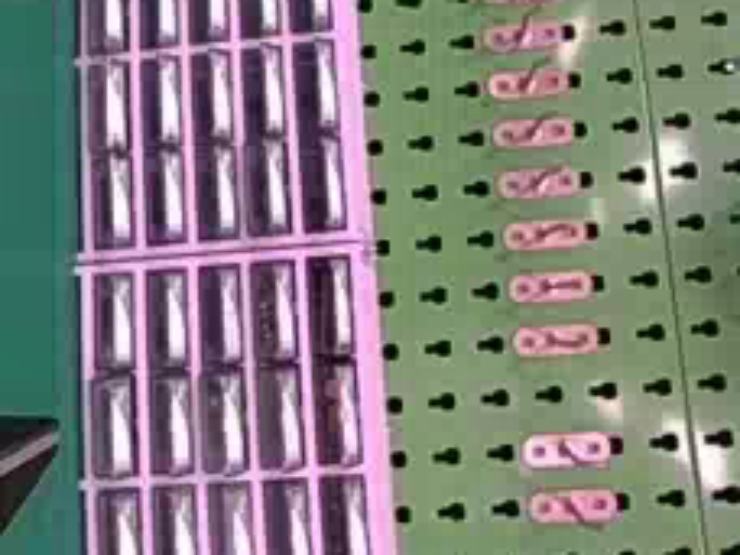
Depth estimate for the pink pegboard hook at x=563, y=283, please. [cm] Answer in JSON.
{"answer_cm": 66.0}
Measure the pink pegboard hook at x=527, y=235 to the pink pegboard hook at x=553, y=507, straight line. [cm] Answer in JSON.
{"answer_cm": 25.0}
